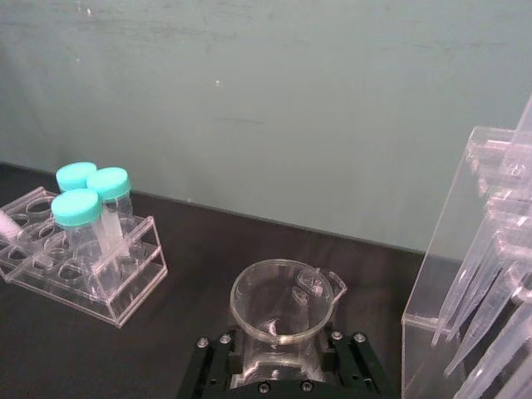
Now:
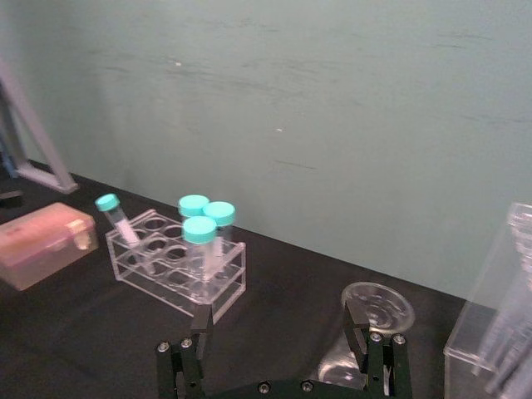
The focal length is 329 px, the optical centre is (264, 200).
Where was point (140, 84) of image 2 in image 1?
[50, 41]
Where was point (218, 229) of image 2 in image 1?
[107, 203]
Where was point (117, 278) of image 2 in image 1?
[6, 281]
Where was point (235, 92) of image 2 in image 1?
[161, 41]
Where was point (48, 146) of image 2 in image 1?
out of view
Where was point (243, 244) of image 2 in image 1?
[150, 218]
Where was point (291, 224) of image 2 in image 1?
[245, 187]
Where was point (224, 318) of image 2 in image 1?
[138, 312]
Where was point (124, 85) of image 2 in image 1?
[30, 43]
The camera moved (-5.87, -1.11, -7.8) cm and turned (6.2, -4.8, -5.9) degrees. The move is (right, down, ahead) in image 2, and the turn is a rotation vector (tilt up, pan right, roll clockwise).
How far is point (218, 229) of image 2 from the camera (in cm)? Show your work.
Same point in image 1: (107, 203)
Lens distortion: small
With the camera's turn undone = (107, 203) rotated by (-6.2, 4.8, 5.9) degrees = (138, 224)
Disparity in x = 138 - 218 = -80 px
Pixels from centre = 138 - 264 = -126 px
Depth = (focal length · move right - pixels from centre · move ahead) / disparity = (329 · (-5.87) - (-126) · (-7.8)) / (-80) = (-1931.23 - 982.8) / (-80) = -2914.03 / (-80) = 36.4 cm
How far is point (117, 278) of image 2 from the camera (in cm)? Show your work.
Same point in image 1: (6, 281)
Lens distortion: small
With the camera's turn undone = (6, 281) rotated by (-6.2, 4.8, 5.9) degrees = (33, 289)
Disparity in x = 33 - 117 = -84 px
Pixels from centre = 33 - 264 = -231 px
Depth = (focal length · move right - pixels from centre · move ahead) / disparity = (329 · (-5.87) - (-231) · (-7.8)) / (-84) = (-1931.23 - 1801.8) / (-84) = -3733.03 / (-84) = 44.4 cm
